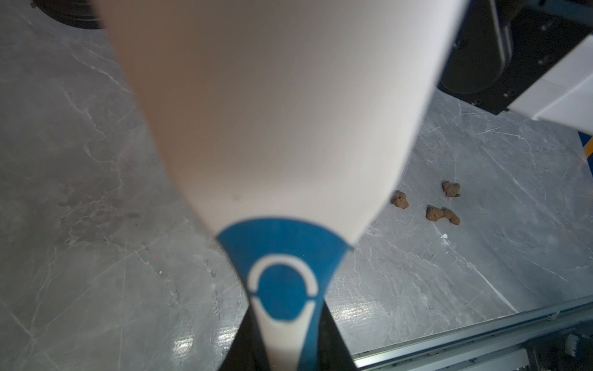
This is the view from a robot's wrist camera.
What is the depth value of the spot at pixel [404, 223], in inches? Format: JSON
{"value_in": 12.6}

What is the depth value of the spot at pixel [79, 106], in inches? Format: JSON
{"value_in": 8.6}

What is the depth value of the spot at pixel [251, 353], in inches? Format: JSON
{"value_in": 2.6}

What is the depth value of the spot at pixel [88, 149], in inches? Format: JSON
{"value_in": 8.4}

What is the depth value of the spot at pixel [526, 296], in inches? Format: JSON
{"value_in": 14.5}

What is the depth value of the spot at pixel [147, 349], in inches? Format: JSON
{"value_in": 8.0}

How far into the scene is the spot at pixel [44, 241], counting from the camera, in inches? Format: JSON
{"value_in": 7.5}

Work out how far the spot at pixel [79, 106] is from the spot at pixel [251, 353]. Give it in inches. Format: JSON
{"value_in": 11.7}

